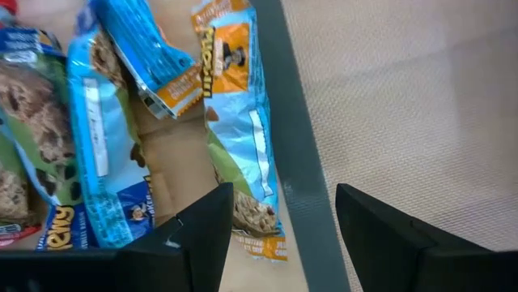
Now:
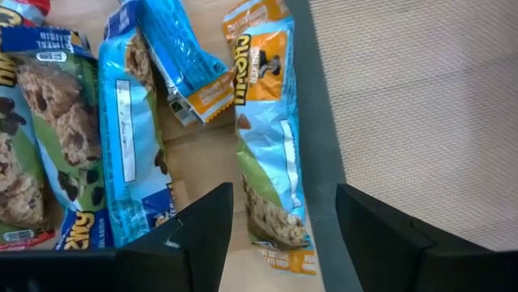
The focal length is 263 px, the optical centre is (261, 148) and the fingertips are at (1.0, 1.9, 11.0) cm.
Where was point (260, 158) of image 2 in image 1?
[230, 149]
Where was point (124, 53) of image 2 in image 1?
[89, 51]
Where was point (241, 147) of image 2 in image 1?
[211, 139]
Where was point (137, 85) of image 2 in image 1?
[105, 82]
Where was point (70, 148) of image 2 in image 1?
[45, 145]
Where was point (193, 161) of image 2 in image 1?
[169, 153]
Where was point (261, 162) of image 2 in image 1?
[231, 153]
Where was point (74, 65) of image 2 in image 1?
[44, 64]
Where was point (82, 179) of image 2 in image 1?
[60, 175]
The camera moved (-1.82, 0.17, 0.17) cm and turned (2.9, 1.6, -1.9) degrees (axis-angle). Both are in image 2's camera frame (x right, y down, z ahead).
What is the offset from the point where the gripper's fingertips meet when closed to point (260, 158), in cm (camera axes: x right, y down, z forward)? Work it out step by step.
In image 1: (230, 149)
Lens distortion: small
Corrected for the turn = (230, 149) rotated by (-2.9, -1.6, 1.9) degrees = (222, 161)
Disparity in x = 222 - 260 = -38 px
Pixels from centre = 222 - 261 = -39 px
Depth = (focal length * move right - pixels from centre * move ahead) / disparity = (263 * (-1.82) - (-39) * 0.17) / (-38) = (-478.66 - (-6.63)) / (-38) = -472.03 / (-38) = 12.4 cm
Right of the camera = (x - centre x) * depth / focal length = (260 - 261) * 12.4 / 263 = 0.0 cm
Down from the camera = (y - centre y) * depth / focal length = (158 - 148) * 12.4 / 263 = 0.5 cm
From the fingertips = (right, down, depth) - fingertips = (0.0, 0.5, 12.4) - (1.0, 1.9, 11.0) = (-1.0, -1.4, 1.4) cm
Is that point where the fingertips would close? no
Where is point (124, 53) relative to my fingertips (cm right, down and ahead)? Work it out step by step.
In image 1: (89, 51)
Lens distortion: small
Corrected for the turn = (89, 51) rotated by (-2.9, -1.6, 1.9) degrees = (85, 58)
Disparity in x = 85 - 124 = -39 px
Pixels from centre = 85 - 261 = -176 px
Depth = (focal length * move right - pixels from centre * move ahead) / disparity = (263 * (-1.82) - (-176) * 0.17) / (-39) = (-478.66 - (-29.92)) / (-39) = -448.74 / (-39) = 11.5 cm
Right of the camera = (x - centre x) * depth / focal length = (124 - 261) * 11.5 / 263 = -6.0 cm
Down from the camera = (y - centre y) * depth / focal length = (53 - 148) * 11.5 / 263 = -4.2 cm
From the fingertips = (right, down, depth) - fingertips = (-6.0, -4.2, 11.5) - (1.0, 1.9, 11.0) = (-7.0, -6.1, 0.5) cm
Is that point where the fingertips would close? no
